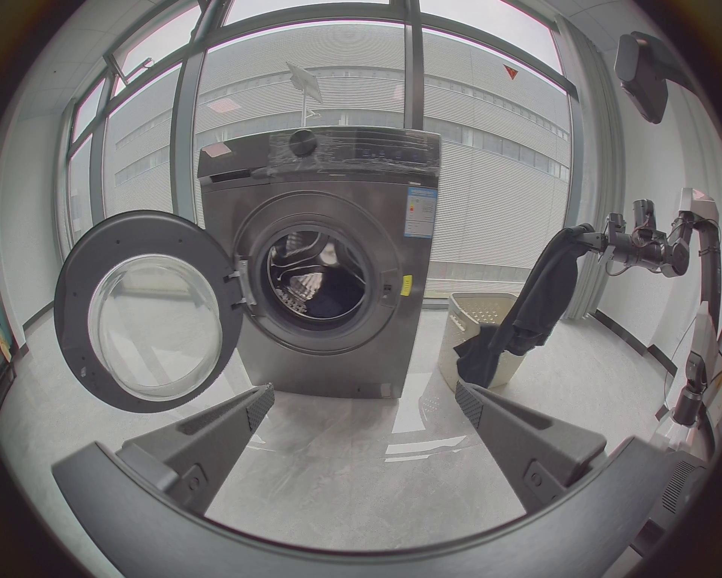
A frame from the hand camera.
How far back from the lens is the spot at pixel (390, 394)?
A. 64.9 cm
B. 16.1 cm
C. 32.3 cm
A.

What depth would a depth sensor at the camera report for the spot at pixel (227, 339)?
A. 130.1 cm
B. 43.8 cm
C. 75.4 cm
B.

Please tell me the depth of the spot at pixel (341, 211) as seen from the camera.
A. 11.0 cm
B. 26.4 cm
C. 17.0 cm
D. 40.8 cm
D.

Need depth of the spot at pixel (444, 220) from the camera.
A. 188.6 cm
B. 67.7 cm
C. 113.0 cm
C.

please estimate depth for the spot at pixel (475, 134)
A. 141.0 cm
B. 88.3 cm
B.

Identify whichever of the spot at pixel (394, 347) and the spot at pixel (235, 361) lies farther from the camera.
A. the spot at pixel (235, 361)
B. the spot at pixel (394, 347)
A.

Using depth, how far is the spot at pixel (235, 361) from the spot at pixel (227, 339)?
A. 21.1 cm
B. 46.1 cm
B.

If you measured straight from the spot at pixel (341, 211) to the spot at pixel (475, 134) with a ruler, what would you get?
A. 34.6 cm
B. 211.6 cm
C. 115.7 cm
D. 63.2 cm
C.

